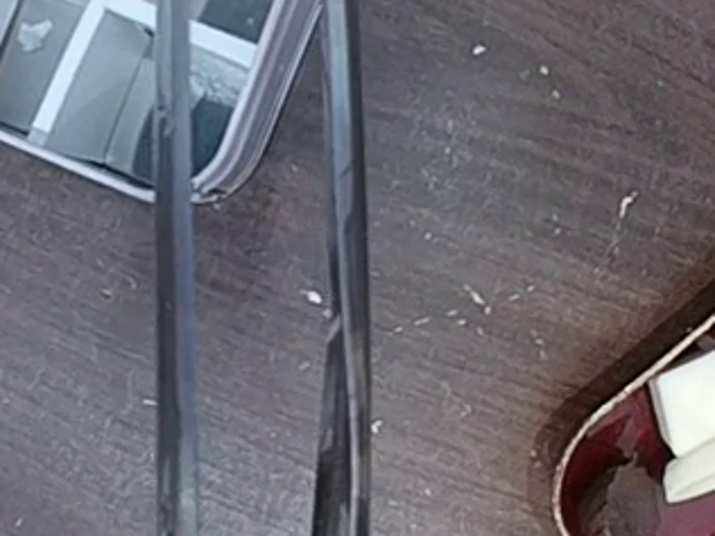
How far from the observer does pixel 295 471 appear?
0.24 metres

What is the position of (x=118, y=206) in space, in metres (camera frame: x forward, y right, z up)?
(0.227, -0.073, 0.018)

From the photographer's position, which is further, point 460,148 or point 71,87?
point 460,148

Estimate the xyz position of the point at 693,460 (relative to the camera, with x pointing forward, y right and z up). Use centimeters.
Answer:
(21.9, 10.4, -6.1)

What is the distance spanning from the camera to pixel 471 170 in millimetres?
230

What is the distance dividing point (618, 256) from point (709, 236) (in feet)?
0.11

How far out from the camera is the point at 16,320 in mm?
229

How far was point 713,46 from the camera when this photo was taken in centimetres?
23.0

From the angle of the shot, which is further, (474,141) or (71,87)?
(474,141)

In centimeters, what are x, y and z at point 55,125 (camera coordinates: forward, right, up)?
(17.6, -7.4, 3.5)

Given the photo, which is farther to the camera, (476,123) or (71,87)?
(476,123)

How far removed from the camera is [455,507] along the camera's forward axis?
23.9cm

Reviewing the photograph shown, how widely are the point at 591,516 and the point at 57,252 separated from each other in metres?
0.18

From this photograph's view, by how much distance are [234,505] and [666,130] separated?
0.595ft

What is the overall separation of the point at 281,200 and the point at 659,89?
126mm

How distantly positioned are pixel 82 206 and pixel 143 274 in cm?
2.9

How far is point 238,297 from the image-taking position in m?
0.23

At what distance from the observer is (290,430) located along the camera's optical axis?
0.771ft

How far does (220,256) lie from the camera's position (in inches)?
9.04

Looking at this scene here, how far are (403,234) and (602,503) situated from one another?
10.1cm

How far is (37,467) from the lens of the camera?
0.23 m
